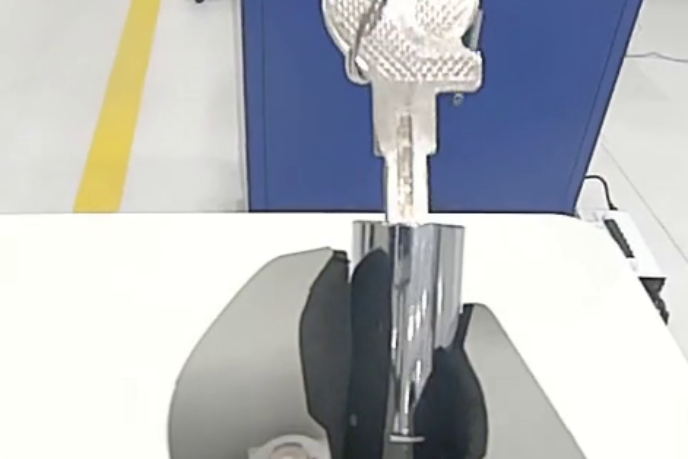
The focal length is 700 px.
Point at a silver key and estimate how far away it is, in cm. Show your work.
Pixel: (402, 25)
Edge pixels: (346, 69), (481, 64)
Apparent size = sqrt((481 - 346)**2 + (69 - 64)**2) = 135 px
Actual size ~ 2.2 cm
Distance = focal length * actual size / apparent size = 700 * 2.2 / 135 = 11.4 cm
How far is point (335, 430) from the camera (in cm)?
10.1
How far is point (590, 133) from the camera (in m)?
1.244
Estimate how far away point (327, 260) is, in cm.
11.0
